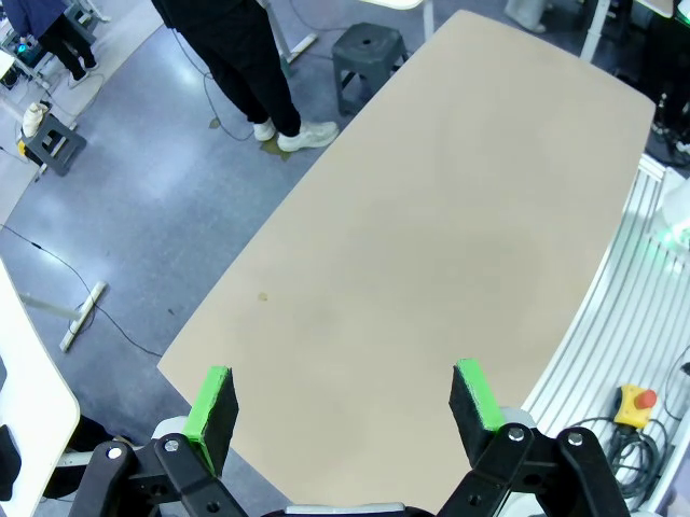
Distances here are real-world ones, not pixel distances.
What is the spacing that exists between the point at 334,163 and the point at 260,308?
337 millimetres

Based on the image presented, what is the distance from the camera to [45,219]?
2286mm

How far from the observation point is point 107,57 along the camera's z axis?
112.25 inches

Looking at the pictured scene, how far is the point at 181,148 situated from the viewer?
214.2 cm

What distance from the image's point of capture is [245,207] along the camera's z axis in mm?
1890

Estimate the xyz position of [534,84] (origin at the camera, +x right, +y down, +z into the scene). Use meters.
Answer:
(0.450, -0.428, 0.777)

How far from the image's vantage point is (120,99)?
2.523 m

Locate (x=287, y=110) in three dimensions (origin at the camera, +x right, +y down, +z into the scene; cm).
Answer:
(-24.7, -68.5, 161.7)

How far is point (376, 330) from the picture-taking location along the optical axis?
26.45 inches

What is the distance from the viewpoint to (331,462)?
610 millimetres

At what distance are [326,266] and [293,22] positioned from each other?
236.0 centimetres

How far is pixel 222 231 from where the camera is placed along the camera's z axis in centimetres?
187.3

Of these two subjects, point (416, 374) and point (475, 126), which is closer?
point (416, 374)

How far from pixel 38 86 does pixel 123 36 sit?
1.422m

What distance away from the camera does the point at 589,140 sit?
706 mm

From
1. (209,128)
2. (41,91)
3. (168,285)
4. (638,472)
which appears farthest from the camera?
(41,91)

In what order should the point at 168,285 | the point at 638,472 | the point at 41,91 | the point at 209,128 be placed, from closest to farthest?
1. the point at 638,472
2. the point at 168,285
3. the point at 209,128
4. the point at 41,91

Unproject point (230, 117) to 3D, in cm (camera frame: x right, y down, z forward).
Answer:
(-67.0, -87.6, 213.6)

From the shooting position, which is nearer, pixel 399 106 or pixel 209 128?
pixel 399 106

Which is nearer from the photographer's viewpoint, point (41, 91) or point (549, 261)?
point (549, 261)

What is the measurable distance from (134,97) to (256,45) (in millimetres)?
1829

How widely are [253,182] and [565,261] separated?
1.606 m

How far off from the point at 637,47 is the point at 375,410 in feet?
9.226
